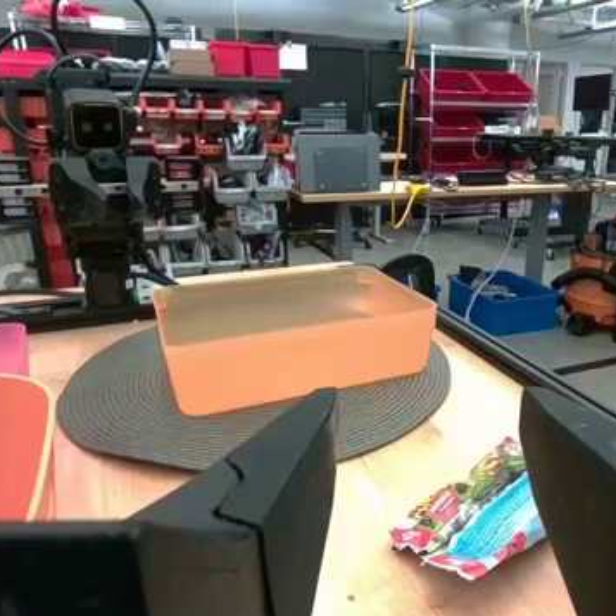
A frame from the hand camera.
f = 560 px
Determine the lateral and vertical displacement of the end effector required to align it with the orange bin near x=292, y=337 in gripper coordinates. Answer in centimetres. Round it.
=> 8 cm left / 13 cm down
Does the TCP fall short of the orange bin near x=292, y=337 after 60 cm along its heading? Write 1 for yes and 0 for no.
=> 0
